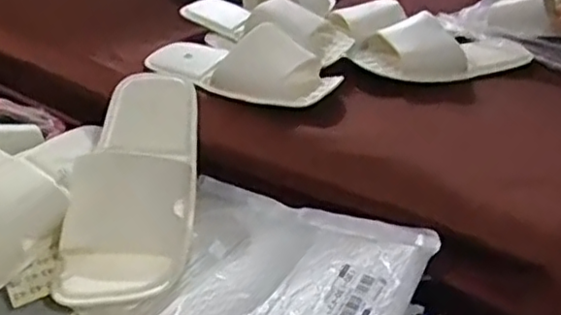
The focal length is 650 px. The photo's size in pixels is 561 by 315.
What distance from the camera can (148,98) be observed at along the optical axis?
689 mm

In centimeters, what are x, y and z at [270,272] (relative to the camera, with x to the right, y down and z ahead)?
(-0.9, 10.3, 58.3)

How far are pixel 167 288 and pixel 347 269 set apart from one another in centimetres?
15.5

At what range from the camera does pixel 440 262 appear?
0.556 metres

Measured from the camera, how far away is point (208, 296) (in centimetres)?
56.1

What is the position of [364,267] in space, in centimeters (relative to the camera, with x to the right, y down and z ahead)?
(7.1, 9.4, 55.2)

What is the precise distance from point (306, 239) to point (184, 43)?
1.015 ft

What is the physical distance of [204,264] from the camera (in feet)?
1.940

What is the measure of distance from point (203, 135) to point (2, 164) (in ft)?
0.669

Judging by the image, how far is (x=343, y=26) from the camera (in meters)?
0.823

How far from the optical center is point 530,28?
857mm

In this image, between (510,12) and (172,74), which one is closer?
(172,74)

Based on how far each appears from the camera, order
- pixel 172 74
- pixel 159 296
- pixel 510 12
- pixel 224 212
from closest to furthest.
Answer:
pixel 159 296, pixel 224 212, pixel 172 74, pixel 510 12

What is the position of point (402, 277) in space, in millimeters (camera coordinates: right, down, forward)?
(99, 98, 533)

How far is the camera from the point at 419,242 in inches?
22.19

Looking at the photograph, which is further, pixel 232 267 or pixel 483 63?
pixel 483 63

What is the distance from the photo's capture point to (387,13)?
0.831m

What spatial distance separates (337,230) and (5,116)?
1.554ft

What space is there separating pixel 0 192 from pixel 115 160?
0.104 metres

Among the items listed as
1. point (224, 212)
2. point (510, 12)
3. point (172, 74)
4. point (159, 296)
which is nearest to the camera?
point (159, 296)

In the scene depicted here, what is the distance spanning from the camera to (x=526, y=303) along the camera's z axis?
1.689 feet

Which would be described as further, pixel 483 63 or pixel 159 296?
pixel 483 63

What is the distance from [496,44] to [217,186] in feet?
1.332
